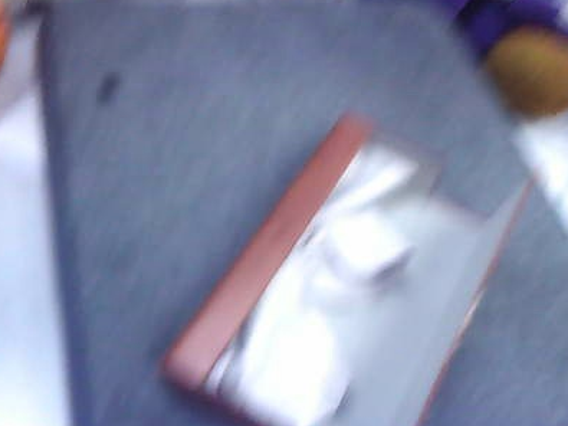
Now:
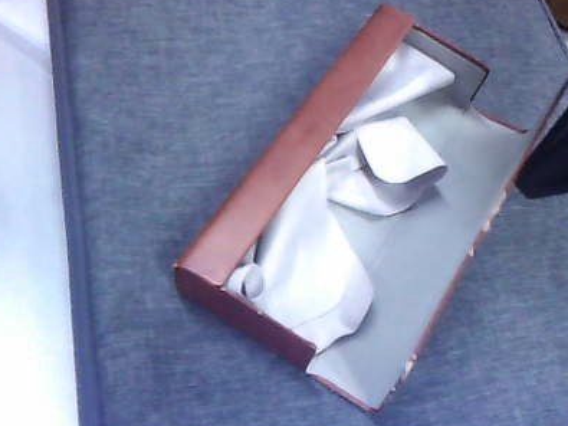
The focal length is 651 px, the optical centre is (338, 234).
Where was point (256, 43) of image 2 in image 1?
[234, 151]
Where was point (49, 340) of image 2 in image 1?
out of view
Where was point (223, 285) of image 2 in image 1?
[207, 376]
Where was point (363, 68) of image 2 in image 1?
[330, 168]
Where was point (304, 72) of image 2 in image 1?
[279, 174]
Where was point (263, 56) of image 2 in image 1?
[241, 162]
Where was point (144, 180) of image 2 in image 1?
[134, 282]
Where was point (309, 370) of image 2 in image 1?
out of view
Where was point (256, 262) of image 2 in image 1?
[237, 353]
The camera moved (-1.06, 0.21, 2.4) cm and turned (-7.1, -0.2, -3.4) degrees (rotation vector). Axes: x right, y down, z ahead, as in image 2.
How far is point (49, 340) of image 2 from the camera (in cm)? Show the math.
Same point in image 1: out of view, so can't triangulate
Depth ≈ 25.3 cm
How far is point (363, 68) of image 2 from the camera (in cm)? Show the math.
Same point in image 1: (330, 168)
Lens distortion: small
Corrected for the turn = (330, 168) rotated by (7.1, 0.2, 3.4) degrees = (339, 85)
Disparity in x = 339 - 363 = -24 px
Pixels from centre = 339 - 338 = 1 px
Depth = (focal length · move right - pixels from centre · move ahead) / disparity = (651 · (-1.06) - 1 · 2.4) / (-24) = (-690.06 - 2.4) / (-24) = -692.46 / (-24) = 28.9 cm
